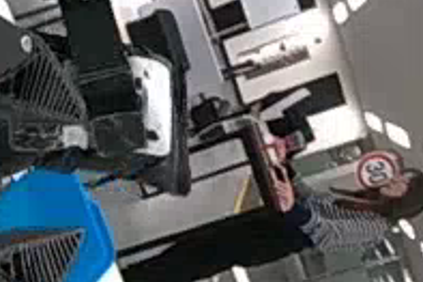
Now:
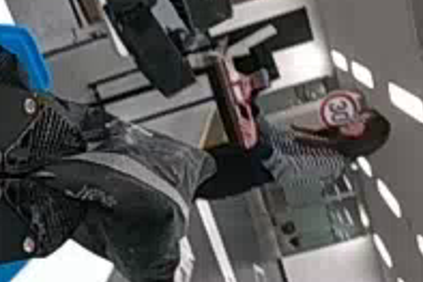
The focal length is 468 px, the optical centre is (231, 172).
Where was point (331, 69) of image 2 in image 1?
[366, 132]
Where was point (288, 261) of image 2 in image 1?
out of view
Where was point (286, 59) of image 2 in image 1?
[320, 122]
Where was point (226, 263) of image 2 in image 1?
out of view
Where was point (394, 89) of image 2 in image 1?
out of view
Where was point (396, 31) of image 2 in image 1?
out of view
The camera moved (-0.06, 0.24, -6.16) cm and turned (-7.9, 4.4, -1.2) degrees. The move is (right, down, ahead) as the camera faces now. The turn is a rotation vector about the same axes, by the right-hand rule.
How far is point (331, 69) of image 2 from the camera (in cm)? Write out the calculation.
Match in image 1: (366, 132)
Lens distortion: small
With the camera's turn undone = (366, 132) rotated by (7.9, -4.4, 1.2) degrees = (332, 70)
Shift in x = 332 - 331 = 1 px, too small to triangulate
Depth by eye ≈ 646.3 cm
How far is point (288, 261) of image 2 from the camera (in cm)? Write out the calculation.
Match in image 1: out of view, so can't triangulate
Depth by eye ≈ 697.2 cm
